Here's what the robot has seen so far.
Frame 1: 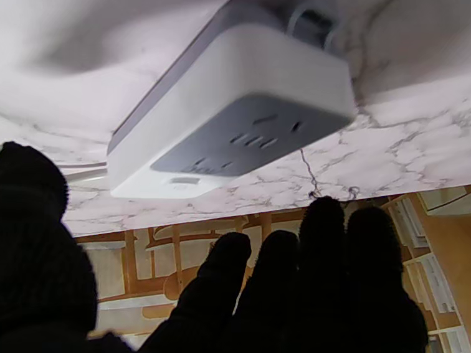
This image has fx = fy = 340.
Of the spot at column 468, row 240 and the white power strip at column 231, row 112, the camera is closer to the white power strip at column 231, row 112.
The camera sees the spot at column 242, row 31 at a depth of 86 mm.
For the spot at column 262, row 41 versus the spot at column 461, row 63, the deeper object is the spot at column 461, row 63.
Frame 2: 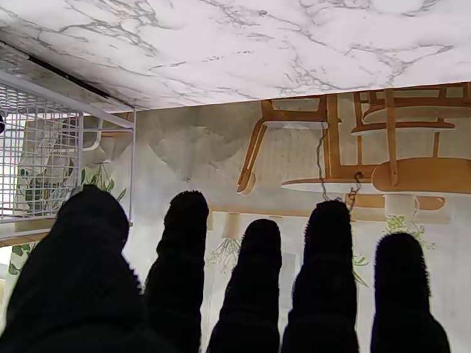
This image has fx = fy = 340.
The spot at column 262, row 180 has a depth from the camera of 655 mm.
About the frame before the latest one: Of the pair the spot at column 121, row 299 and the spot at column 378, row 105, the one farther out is the spot at column 121, row 299.
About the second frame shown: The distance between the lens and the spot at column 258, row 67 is 339 mm.
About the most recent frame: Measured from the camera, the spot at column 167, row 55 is 321 mm away.
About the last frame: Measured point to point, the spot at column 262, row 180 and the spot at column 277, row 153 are 60 mm apart.
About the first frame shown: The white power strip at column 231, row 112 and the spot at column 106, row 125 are 82 mm apart.
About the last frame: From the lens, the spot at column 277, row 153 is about 654 mm away.
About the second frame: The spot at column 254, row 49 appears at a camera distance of 300 mm.
